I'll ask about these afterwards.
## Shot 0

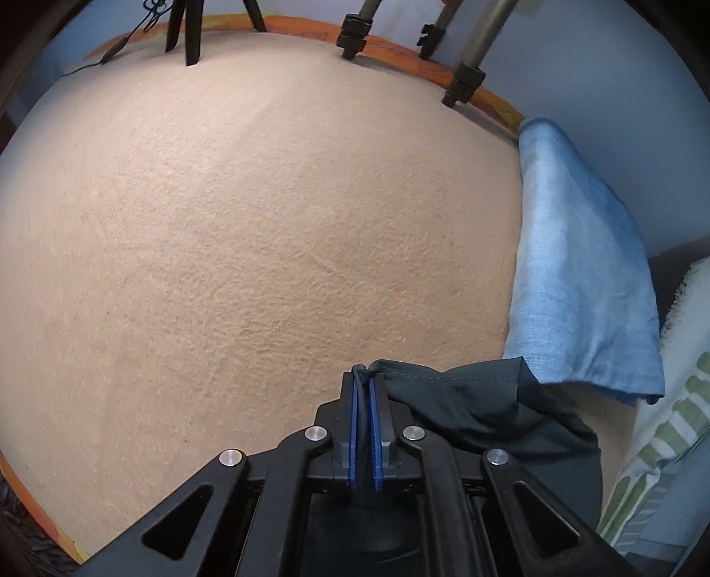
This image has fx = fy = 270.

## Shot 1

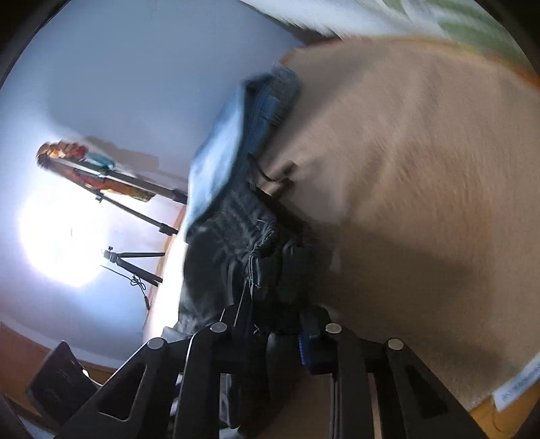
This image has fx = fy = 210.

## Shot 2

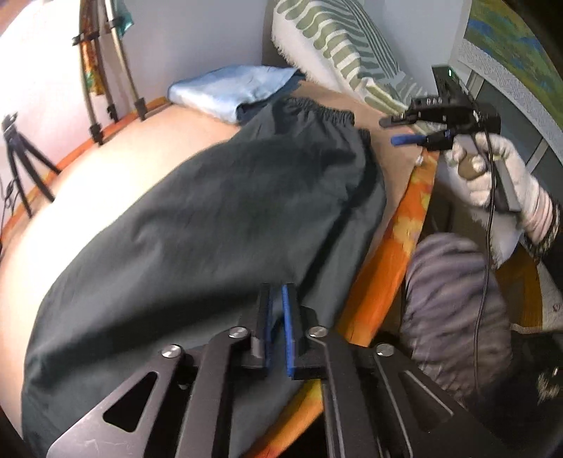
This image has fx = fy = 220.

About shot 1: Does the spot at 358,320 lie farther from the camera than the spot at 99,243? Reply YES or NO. NO
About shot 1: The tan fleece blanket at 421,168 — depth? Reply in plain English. The picture puts the tan fleece blanket at 421,168 at a depth of 3.9 inches.
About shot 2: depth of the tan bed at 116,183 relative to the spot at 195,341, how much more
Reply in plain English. The depth gap between the spot at 195,341 and the farther tan bed at 116,183 is 3.6 inches.
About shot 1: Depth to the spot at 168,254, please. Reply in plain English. The range from the camera to the spot at 168,254 is 21.2 inches.
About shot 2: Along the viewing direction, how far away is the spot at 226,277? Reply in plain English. From where the picture was taken, the spot at 226,277 is about 6.5 inches away.
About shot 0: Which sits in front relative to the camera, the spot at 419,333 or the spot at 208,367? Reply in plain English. Of the spot at 208,367 and the spot at 419,333, the one nearer the lens is the spot at 208,367.
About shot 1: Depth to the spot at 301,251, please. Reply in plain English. The spot at 301,251 lies at roughly 4.2 inches from the camera.
